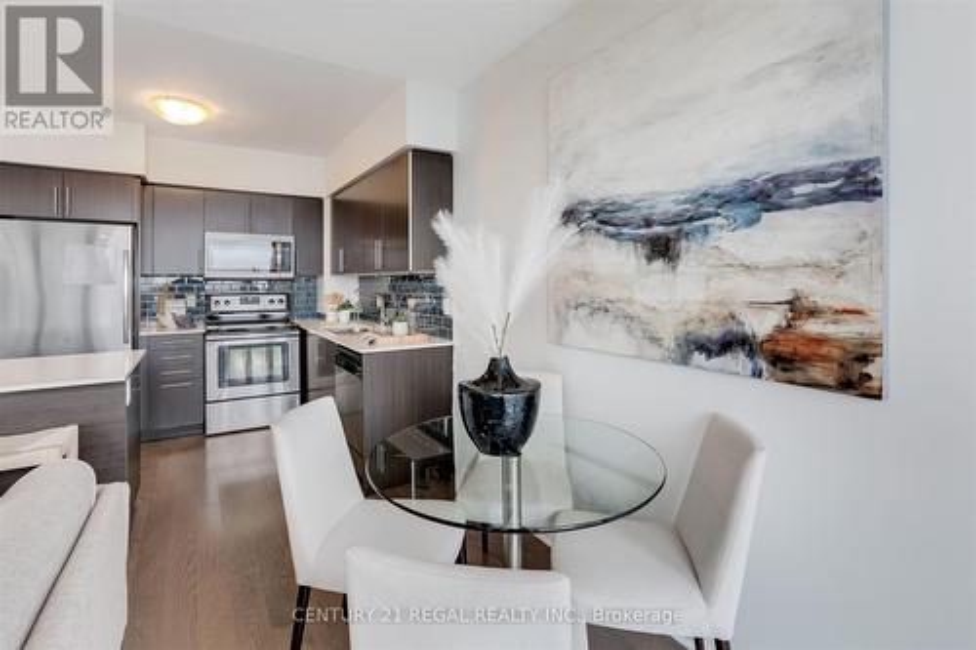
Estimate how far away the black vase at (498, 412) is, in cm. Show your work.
Opposite edges: (498, 356), (498, 456)
Real size ≈ 31.4 cm
Apparent size = 456 - 356 = 100 px
Focal length ≈ 470 px
Distance = focal length * real size / apparent size = 470 * 31.4 / 100 = 147.6 cm
